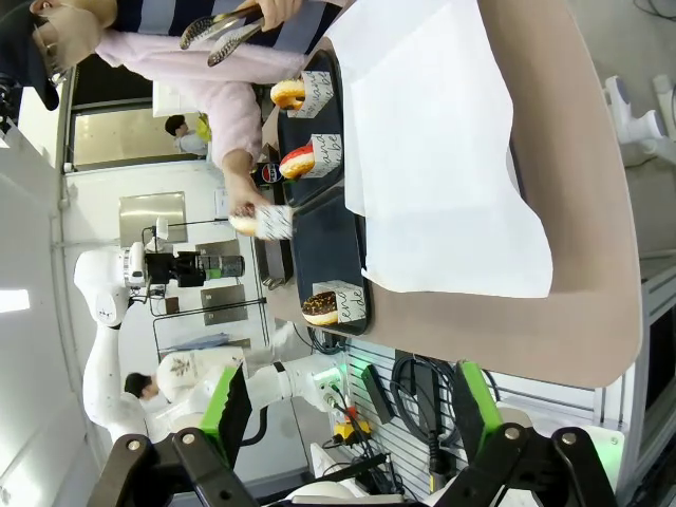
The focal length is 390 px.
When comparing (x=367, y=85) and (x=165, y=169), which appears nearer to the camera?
(x=367, y=85)

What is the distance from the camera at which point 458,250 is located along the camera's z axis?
364 millimetres

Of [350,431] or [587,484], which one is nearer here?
[587,484]

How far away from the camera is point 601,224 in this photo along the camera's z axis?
0.254m

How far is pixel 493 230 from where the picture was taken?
1.050 ft

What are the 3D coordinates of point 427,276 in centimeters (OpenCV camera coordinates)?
(10.3, 1.2, 41.1)

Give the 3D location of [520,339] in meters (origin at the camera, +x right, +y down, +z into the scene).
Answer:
(0.185, 0.073, 0.344)

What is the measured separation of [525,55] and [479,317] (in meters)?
0.273

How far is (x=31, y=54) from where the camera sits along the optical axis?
0.455 metres

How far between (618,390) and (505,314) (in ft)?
0.467

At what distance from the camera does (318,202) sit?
673 millimetres

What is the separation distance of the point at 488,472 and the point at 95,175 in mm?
3216

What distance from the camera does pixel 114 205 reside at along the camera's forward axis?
8.631 ft

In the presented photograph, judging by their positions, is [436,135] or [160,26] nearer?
[436,135]

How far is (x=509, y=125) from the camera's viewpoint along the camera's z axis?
0.281m

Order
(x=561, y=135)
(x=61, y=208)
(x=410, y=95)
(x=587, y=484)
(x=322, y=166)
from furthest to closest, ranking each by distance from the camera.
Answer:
1. (x=61, y=208)
2. (x=322, y=166)
3. (x=410, y=95)
4. (x=561, y=135)
5. (x=587, y=484)

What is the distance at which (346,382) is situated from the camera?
0.746m

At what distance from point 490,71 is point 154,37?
0.659 meters

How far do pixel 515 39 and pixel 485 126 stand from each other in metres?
0.099

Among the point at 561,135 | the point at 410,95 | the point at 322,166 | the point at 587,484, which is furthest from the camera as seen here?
the point at 322,166

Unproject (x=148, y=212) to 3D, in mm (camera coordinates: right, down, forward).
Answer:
(-1402, -401, 2695)

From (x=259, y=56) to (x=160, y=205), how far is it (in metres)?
2.344

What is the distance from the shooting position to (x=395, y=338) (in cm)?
55.0
